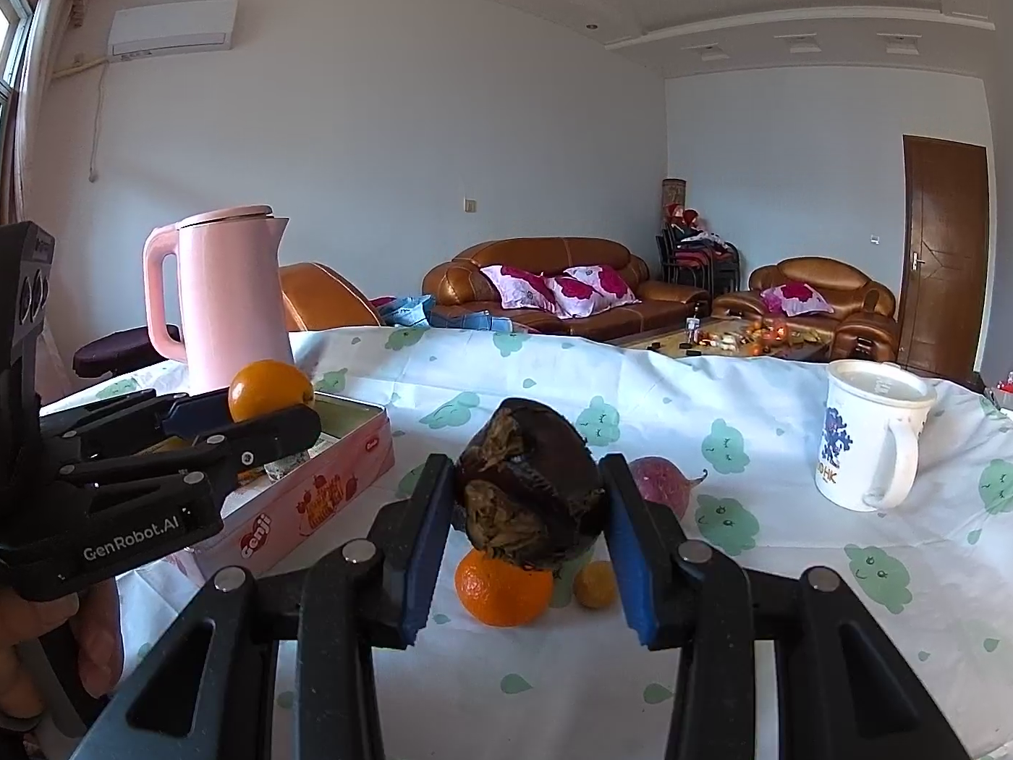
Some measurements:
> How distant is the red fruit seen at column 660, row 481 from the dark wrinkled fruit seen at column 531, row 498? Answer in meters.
~0.173 m.
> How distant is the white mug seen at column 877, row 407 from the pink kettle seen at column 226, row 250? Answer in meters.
~0.596 m.
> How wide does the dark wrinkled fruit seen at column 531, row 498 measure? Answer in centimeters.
~3.9 cm.
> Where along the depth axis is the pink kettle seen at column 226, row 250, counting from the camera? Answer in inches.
~15.3 in.
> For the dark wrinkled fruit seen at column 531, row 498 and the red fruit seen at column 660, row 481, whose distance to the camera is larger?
The red fruit.
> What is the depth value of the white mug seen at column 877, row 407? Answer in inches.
~9.0 in.
